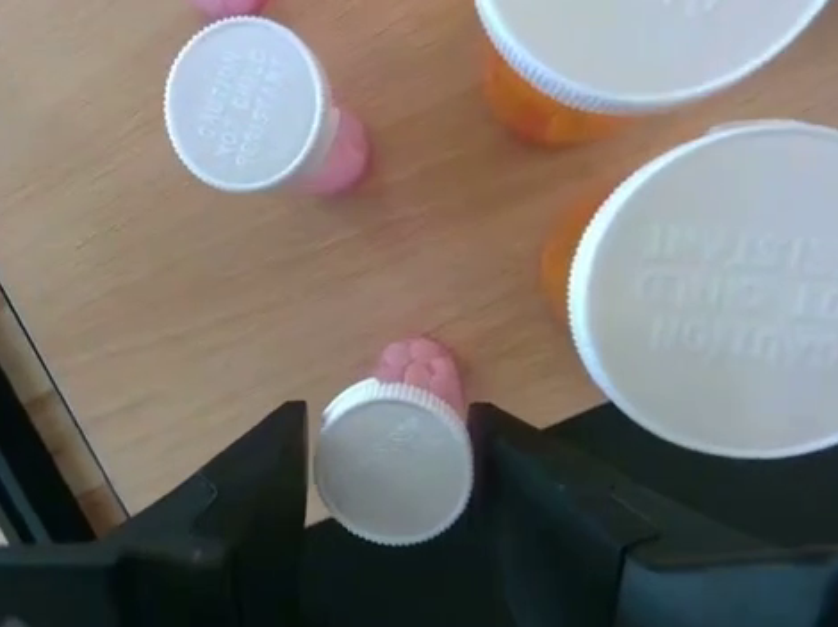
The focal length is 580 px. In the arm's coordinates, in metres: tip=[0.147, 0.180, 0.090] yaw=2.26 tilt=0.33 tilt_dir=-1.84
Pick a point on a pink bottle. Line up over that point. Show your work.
Pink bottle: at (389, 467)
Where the gripper would land: (390, 427)
Error right in the image ≈ 0.002 m
Error up in the image ≈ -0.004 m
Image right, in the arm's axes = (cos(yaw), sin(yaw)) = (cos(2.26), sin(2.26)) = (-0.636, 0.772)
Image up, in the arm's axes = (-sin(yaw), cos(yaw)) = (-0.772, -0.636)
Move = error right · image right + error up · image up = 0.002 · (-0.636, 0.772) + (-0.004) · (-0.772, -0.636) = (0.002, 0.004) m
Goal = tip + move = (0.147, 0.180) + (0.002, 0.004) = (0.149, 0.184) m
Length of the move = √(0.002² + 0.004²) = 0.004 m
Lined up before the move (within 0.02 m)? 0.004 < 0.02, so yes
